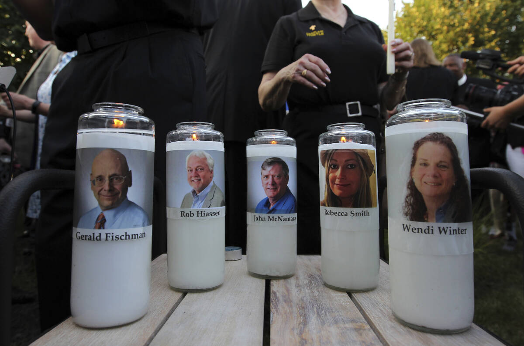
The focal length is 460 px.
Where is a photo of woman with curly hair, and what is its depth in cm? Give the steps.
Location: (437, 182)
Edge pixels: (432, 133), (440, 221)
Apparent size = sqrt((440 - 432)^2 + (221 - 133)^2) = 88 px
Real size: about 7.9 cm
Depth = focal length * real size / apparent size = 460 * 7.9 / 88 = 41.3 cm
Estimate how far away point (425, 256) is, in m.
0.410
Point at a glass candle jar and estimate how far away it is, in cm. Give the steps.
Location: (429, 217)
Edge pixels: (425, 99), (434, 331)
Apparent size = sqrt((434 - 425)^2 + (331 - 99)^2) = 232 px
Real size: about 20.9 cm
Depth = focal length * real size / apparent size = 460 * 20.9 / 232 = 41.4 cm
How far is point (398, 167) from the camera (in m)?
0.430
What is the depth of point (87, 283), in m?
0.424
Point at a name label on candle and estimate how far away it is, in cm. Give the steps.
Location: (429, 188)
Edge pixels: (424, 122), (434, 254)
Apparent size = sqrt((434 - 424)^2 + (254 - 122)^2) = 132 px
Real size: about 11.9 cm
Depth = focal length * real size / apparent size = 460 * 11.9 / 132 = 41.5 cm
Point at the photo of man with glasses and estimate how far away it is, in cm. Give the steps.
Location: (112, 195)
Edge pixels: (107, 149), (116, 228)
Apparent size = sqrt((116 - 107)^2 + (228 - 149)^2) = 80 px
Real size: about 7.4 cm
Depth = focal length * real size / apparent size = 460 * 7.4 / 80 = 42.5 cm
